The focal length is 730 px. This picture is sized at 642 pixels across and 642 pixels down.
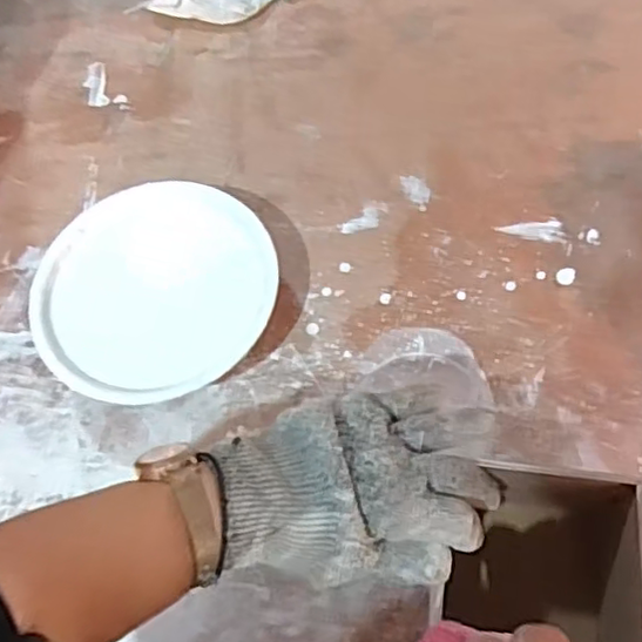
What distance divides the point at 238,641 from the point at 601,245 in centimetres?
39.8

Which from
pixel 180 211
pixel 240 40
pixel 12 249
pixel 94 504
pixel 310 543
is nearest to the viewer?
pixel 94 504

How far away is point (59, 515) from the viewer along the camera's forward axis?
315 mm

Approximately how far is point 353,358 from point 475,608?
7.51 inches

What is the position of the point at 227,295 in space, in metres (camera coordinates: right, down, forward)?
(-0.067, -0.020, 0.531)

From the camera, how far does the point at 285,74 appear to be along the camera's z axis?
0.676 meters

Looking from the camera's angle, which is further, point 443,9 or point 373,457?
point 443,9

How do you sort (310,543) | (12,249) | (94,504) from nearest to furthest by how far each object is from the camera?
1. (94,504)
2. (310,543)
3. (12,249)

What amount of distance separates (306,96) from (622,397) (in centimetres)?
37.9

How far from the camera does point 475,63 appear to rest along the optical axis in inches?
26.10

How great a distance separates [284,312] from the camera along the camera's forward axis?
1.895 ft

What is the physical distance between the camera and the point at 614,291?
566 millimetres

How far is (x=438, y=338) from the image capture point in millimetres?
560

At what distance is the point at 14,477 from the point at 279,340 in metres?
0.209

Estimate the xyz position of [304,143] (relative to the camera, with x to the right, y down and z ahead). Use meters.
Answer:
(-0.014, -0.159, 0.642)

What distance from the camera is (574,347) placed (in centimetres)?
54.9

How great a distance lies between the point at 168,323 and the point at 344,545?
9.13 inches

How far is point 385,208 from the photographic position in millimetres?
609

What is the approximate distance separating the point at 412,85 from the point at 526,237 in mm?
186

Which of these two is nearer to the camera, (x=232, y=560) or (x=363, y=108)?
(x=232, y=560)

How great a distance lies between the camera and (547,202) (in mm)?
600

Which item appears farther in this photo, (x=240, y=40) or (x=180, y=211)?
(x=240, y=40)

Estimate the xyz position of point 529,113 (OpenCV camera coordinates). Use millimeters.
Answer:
(192, -191, 640)
